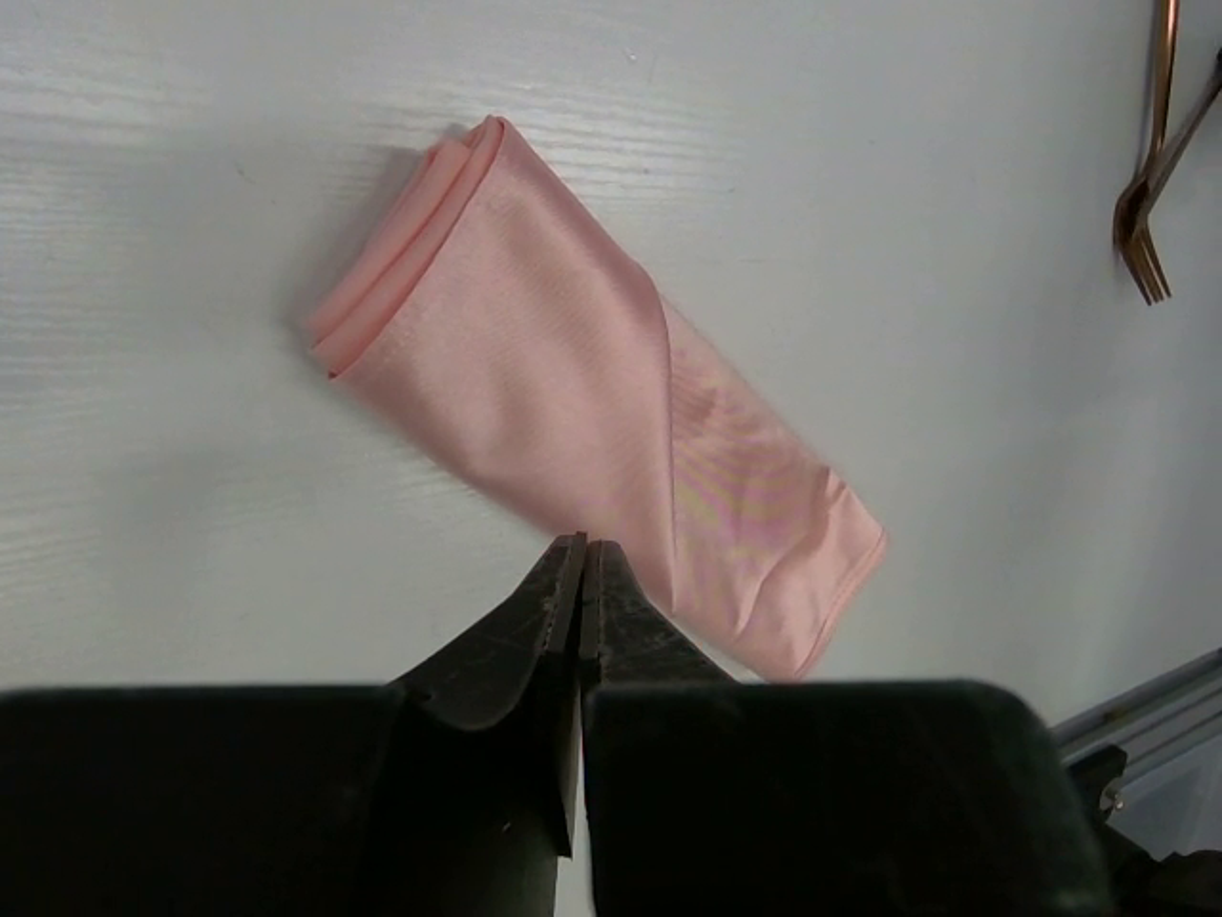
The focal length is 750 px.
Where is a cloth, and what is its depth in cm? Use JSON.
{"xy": [489, 323], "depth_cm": 21.4}
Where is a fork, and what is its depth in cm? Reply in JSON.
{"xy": [1131, 237], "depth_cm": 38.1}
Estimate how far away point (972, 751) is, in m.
0.03
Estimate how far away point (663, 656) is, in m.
0.09
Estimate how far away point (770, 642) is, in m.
0.32
